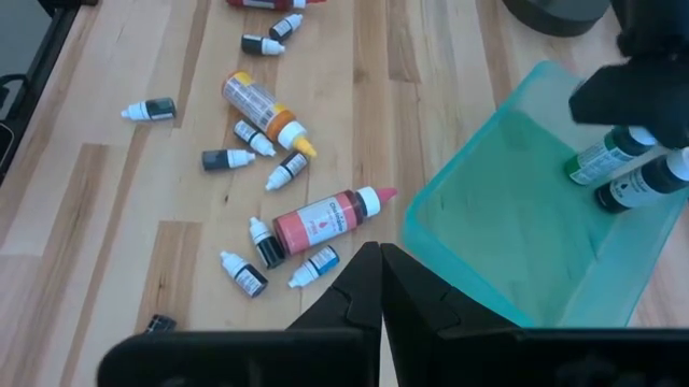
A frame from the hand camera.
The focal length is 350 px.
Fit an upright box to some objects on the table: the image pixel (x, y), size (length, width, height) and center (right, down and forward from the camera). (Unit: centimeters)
1. small dropper bottle: [243, 273]; [4.8, 1.8, 2.0]; [-8.8, 6.9, 30.1] cm
2. small dropper bottle: [270, 251]; [4.9, 1.9, 1.8]; [-7.1, 4.4, 31.5] cm
3. small dropper bottle: [222, 159]; [4.7, 1.7, 1.9]; [-11.1, -3.0, 34.1] cm
4. small dropper bottle: [295, 162]; [4.6, 1.8, 1.9]; [-5.8, -1.9, 34.3] cm
5. orange bottle: [275, 119]; [11.3, 3.0, 3.6]; [-7.5, -7.2, 35.4] cm
6. small dropper bottle: [159, 109]; [5.1, 1.8, 1.7]; [-19.6, -8.1, 35.1] cm
7. small dropper bottle: [244, 131]; [4.8, 1.5, 1.7]; [-9.0, -5.2, 35.4] cm
8. small dropper bottle: [254, 44]; [4.6, 1.4, 1.8]; [-9.2, -16.6, 40.1] cm

